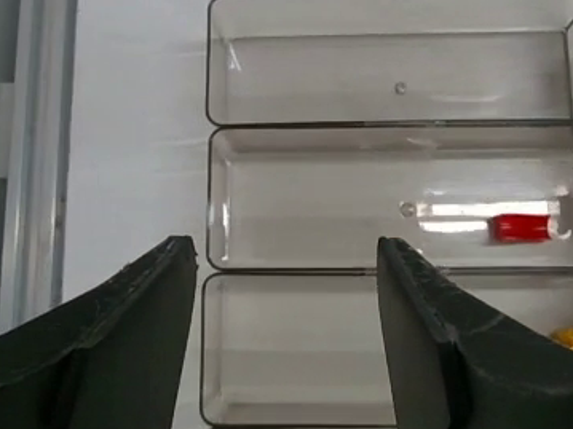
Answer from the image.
Camera-to-spot at pixel (31, 206) range in mm? No need to be exact.
436 mm
Say whether the spot at pixel (286, 232) is located less than 900 mm from the camera that shot this. Return a boolean.
true
Work out how far the spot at pixel (486, 45) is from the camera's viewpoint. [mm] No need to be exact.
395 mm
Looking at this photo, would you say the spot at pixel (182, 426) is nearer to the camera than the spot at pixel (67, 348)? Return a boolean.
false
